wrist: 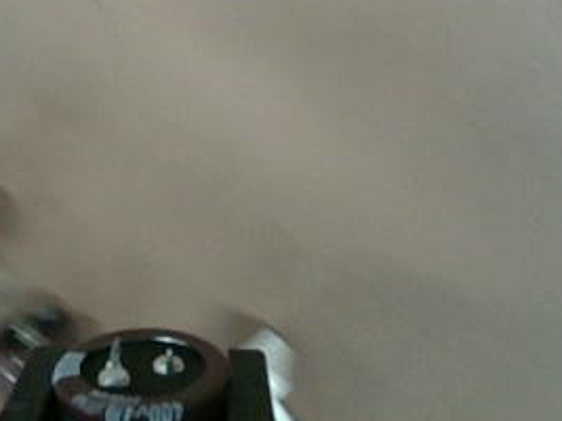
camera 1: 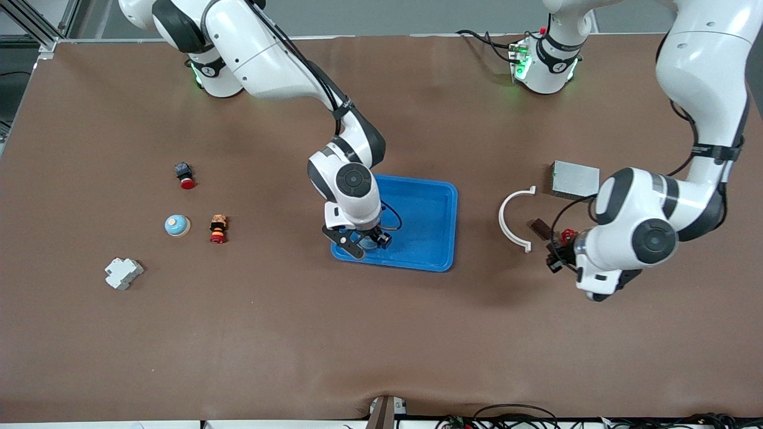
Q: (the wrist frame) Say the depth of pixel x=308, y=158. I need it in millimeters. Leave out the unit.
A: 261
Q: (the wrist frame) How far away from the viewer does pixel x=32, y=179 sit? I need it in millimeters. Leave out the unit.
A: 266
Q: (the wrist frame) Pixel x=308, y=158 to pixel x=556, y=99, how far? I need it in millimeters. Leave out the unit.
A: 76
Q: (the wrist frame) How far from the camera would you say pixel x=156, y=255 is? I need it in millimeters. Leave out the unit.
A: 277
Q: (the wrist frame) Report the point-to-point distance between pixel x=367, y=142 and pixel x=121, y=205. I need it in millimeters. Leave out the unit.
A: 83
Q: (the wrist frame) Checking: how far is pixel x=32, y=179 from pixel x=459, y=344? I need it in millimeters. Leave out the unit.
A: 153
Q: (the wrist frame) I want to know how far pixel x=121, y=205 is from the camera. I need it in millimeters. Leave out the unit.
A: 270
